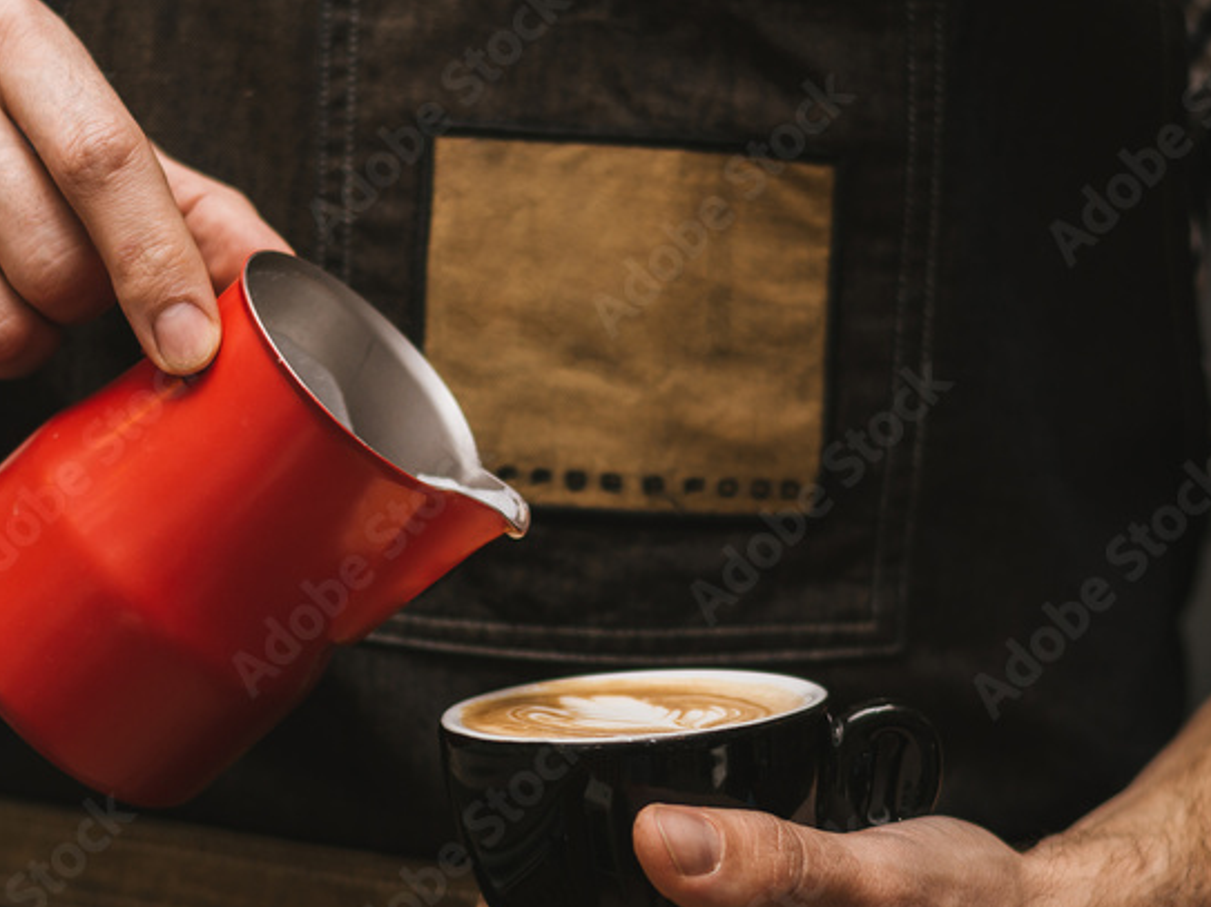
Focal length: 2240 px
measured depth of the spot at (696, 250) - 52.1 cm
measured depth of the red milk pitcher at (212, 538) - 42.9 cm
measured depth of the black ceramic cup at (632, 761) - 41.3 cm
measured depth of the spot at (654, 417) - 52.6 cm
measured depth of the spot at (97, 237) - 42.8 cm
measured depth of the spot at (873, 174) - 53.4 cm
